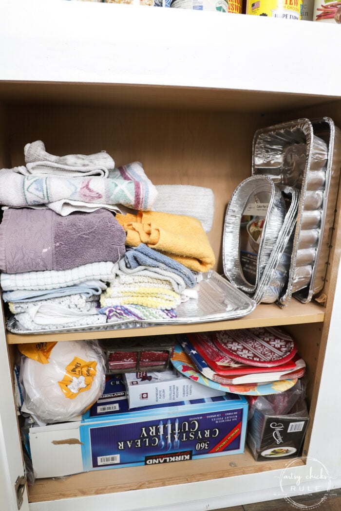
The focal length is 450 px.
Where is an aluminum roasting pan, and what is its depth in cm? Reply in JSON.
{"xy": [299, 172], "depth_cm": 86.3}
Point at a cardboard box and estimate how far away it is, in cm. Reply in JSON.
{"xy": [140, 435], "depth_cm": 82.8}
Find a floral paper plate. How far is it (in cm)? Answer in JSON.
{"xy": [233, 389], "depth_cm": 82.5}
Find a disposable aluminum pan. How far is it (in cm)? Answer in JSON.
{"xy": [188, 310], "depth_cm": 77.7}
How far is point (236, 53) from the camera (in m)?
0.648
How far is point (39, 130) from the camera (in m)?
0.867
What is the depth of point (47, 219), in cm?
69.3
